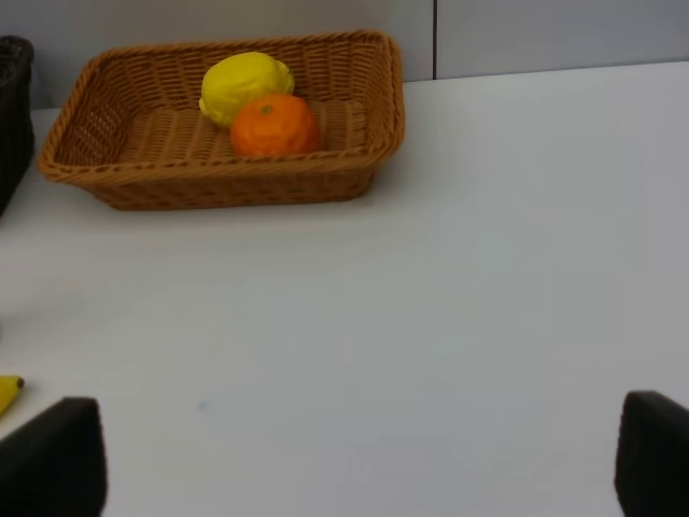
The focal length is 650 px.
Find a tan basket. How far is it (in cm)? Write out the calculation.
Pixel: (214, 182)
Opposite edges: (48, 135), (403, 112)
Apparent span = sqrt((403 - 48)^2 + (135 - 112)^2) = 356 px
Real span: about 29.9 cm
Distance from the camera = focal length * real span / apparent span = 650 * 29.9 / 356 = 54.6 cm
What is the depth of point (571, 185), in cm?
55.0
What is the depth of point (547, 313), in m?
0.46
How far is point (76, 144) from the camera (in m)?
0.57
